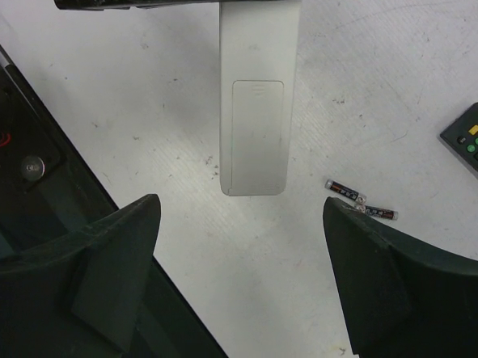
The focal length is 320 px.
[request] Would a 8 centimetres advance of the gripper push its fingertips past the spot where they're even with the remote control at [256, 107]?
A. Yes
B. No
[reply] A
[request] is the gripper's straight-ahead path within 4 centimetres of the remote control at [256, 107]?
A. No
B. Yes
[reply] B
